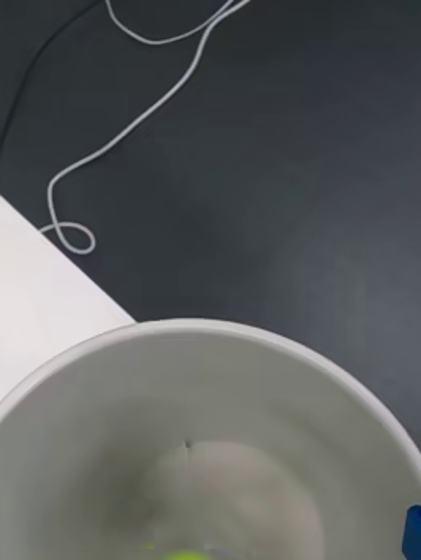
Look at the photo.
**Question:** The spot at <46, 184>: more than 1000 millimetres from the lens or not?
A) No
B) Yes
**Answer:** B

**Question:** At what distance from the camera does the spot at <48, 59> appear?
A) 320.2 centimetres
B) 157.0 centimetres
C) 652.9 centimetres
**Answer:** B

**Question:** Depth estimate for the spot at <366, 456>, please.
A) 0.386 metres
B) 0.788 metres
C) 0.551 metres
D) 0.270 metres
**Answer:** D

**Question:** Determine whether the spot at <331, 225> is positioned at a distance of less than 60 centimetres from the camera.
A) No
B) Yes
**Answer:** A

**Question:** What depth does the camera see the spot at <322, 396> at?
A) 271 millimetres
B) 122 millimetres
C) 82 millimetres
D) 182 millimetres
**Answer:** A

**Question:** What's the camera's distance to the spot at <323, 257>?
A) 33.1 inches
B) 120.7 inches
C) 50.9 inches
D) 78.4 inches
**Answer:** C

